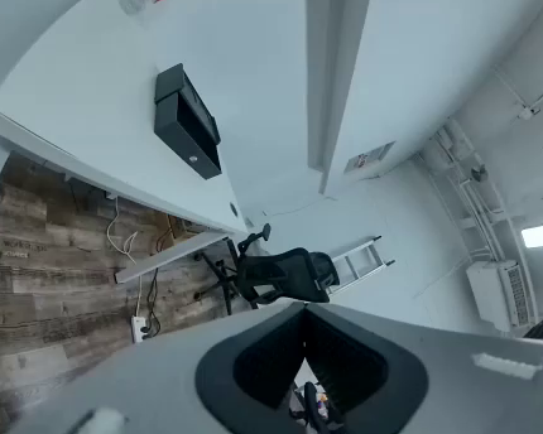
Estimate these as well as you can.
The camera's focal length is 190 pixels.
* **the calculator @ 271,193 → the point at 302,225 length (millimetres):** can't see any calculator
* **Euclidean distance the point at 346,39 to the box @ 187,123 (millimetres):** 711
